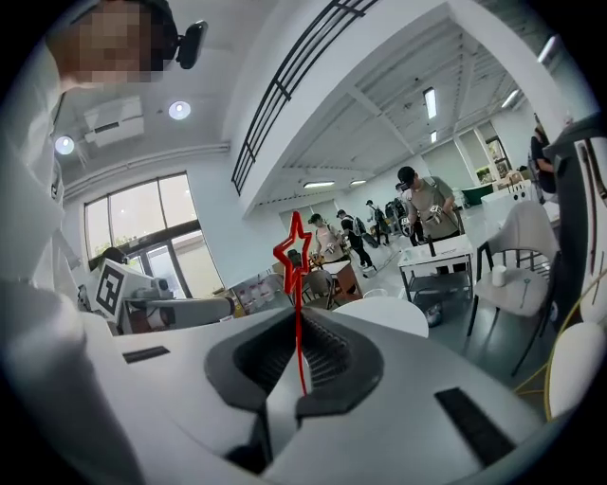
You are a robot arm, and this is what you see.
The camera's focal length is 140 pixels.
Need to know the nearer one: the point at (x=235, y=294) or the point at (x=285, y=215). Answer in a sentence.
The point at (x=235, y=294) is closer.
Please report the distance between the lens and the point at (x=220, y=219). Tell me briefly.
Roughly 3.69 m from the viewpoint.
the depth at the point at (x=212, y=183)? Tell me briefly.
About 3.70 m from the camera.
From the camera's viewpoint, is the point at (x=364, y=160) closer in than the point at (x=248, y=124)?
No
